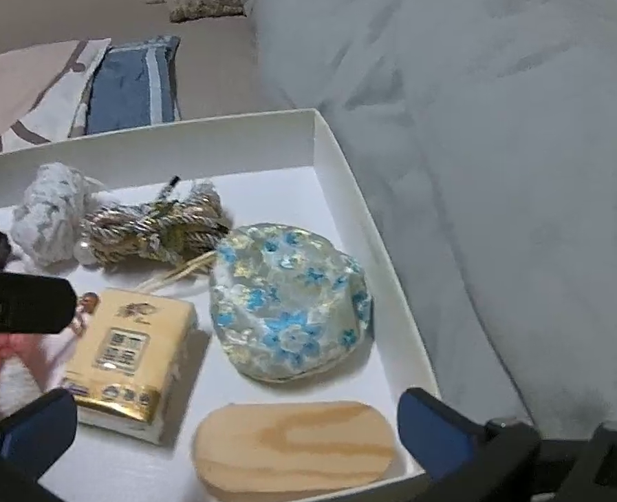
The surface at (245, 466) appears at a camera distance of 207 mm.
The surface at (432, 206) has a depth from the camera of 275 mm.
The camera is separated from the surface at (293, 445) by 214 mm.
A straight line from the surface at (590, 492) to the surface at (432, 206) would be 224 mm long.
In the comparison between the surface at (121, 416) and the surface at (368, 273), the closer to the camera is the surface at (121, 416).
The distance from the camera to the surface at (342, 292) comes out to 263 mm.
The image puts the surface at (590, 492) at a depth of 61 mm.
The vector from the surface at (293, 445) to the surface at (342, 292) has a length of 84 mm.
